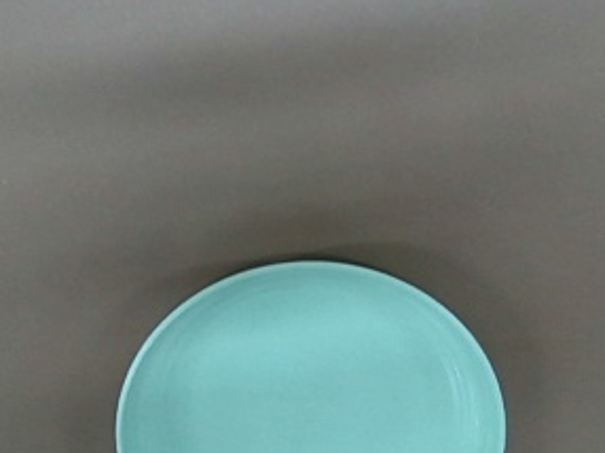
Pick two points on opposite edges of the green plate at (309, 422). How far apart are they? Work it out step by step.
Actual size: about 19.5 cm
Edge pixels: (117, 431), (504, 431)
Size in pixels = 504 - 117 = 387 px
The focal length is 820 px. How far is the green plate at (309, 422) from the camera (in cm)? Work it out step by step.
Distance from the camera = focal length * actual size / size in pixels = 820 * 19.5 / 387 = 41.3 cm
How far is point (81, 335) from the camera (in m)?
0.427
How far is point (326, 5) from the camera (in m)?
0.379
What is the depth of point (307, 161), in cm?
40.0
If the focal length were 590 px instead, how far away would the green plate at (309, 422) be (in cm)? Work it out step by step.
Distance from the camera = focal length * actual size / size in pixels = 590 * 19.5 / 387 = 29.7 cm
